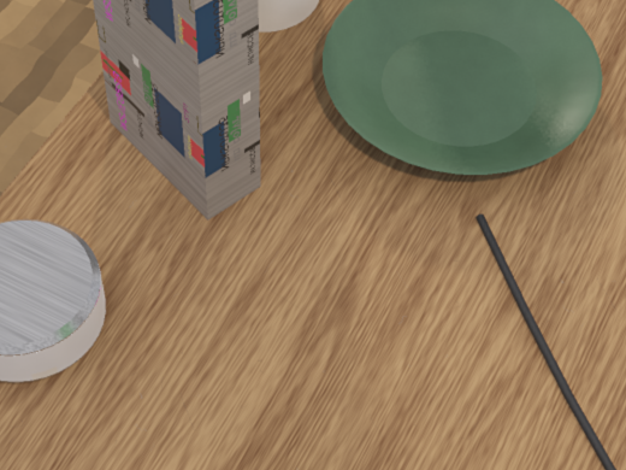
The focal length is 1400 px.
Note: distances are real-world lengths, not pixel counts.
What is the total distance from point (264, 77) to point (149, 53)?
14.0 cm

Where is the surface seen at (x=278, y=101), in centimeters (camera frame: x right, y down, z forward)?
(-2.1, -8.1, 84.9)

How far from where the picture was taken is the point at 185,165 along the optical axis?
77.6 cm

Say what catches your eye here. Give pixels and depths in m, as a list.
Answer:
- plate (462, 71): 0.862 m
- box (181, 51): 0.699 m
- can (21, 300): 0.719 m

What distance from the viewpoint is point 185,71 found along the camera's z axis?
2.321 feet

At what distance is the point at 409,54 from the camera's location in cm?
87.0

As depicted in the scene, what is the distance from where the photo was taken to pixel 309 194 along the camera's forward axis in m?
0.808

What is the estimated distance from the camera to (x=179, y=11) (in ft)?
2.214

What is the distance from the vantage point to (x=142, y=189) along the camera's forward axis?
0.807 meters

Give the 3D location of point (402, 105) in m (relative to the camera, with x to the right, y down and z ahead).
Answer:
(0.054, -0.078, 0.845)

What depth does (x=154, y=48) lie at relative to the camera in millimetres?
724

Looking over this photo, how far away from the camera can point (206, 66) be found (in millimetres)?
697
